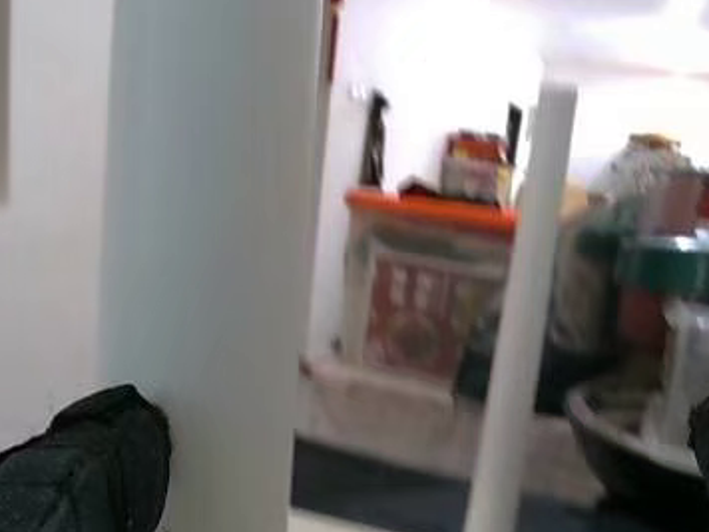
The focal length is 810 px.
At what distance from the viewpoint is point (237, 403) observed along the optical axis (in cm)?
10.5

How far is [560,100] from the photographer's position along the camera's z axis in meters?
0.470

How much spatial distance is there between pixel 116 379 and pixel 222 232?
0.93 inches

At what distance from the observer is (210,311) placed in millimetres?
104

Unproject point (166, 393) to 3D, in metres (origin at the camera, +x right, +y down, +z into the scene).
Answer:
(-0.024, 0.016, 0.103)

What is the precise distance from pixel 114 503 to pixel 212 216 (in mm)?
38

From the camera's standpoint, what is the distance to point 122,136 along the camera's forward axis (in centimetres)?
10.6

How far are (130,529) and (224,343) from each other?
0.091ft

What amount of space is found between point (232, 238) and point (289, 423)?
0.089ft

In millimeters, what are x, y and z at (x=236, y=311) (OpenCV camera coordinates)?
(-15, 6, 105)

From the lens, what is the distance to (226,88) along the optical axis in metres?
0.103

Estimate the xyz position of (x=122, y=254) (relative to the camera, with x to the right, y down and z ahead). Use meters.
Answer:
(-0.030, -0.001, 0.104)

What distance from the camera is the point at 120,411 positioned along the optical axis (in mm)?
92

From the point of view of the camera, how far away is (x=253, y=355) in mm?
106

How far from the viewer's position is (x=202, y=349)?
4.08 inches

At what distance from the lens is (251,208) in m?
0.105

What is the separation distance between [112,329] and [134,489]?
0.083 feet
